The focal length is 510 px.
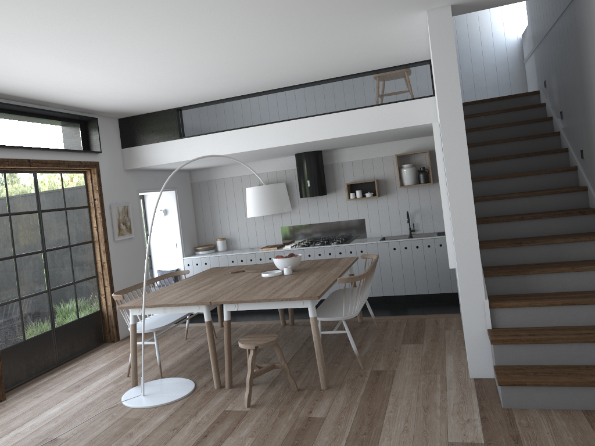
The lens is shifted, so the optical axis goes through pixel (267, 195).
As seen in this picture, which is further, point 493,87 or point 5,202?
point 493,87

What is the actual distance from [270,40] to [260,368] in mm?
2681

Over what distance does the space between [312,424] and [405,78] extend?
3.88 metres

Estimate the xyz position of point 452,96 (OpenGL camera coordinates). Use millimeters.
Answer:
(1401, 757, -3907)

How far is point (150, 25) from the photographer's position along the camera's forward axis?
3553 mm

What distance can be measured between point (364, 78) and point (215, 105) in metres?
1.88

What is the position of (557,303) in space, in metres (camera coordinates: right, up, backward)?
(2.11, -0.79, -3.74)

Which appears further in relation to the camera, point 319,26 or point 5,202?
point 5,202

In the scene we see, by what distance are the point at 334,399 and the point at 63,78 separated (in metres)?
3.57

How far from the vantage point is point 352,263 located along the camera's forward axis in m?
5.53

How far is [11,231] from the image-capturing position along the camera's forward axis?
520cm

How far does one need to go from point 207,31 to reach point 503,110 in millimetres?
3932

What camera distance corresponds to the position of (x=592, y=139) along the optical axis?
437 cm

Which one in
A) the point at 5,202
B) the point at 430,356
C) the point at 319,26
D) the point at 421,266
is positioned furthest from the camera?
the point at 421,266

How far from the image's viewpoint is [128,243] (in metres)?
6.83

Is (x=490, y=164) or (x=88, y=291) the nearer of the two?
(x=490, y=164)

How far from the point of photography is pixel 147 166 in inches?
268

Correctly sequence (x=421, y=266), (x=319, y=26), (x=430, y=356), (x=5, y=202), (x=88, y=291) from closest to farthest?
1. (x=319, y=26)
2. (x=430, y=356)
3. (x=5, y=202)
4. (x=88, y=291)
5. (x=421, y=266)

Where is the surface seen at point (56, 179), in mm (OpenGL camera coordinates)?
(-2426, 187, -5879)

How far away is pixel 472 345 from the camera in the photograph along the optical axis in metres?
3.93

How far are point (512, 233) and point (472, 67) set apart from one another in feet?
11.4

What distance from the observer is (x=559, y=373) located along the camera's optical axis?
11.0ft

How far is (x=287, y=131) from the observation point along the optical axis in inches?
243
